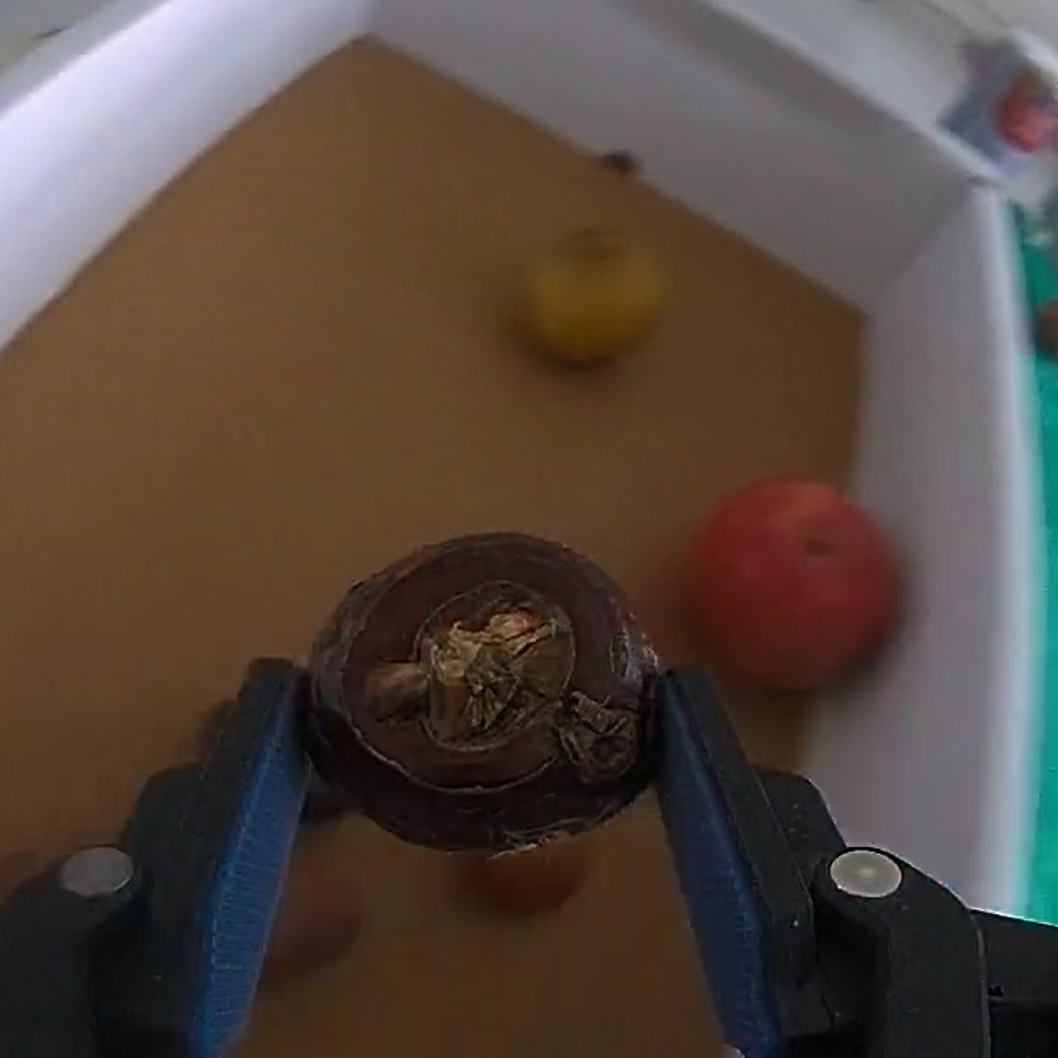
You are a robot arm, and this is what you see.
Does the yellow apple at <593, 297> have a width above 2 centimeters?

Yep

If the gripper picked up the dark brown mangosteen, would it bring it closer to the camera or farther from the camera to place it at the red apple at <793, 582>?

farther

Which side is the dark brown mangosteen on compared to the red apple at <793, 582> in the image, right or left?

left

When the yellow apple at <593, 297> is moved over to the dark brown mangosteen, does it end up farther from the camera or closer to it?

closer

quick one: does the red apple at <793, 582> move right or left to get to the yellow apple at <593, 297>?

left

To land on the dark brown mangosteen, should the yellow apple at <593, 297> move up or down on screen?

down

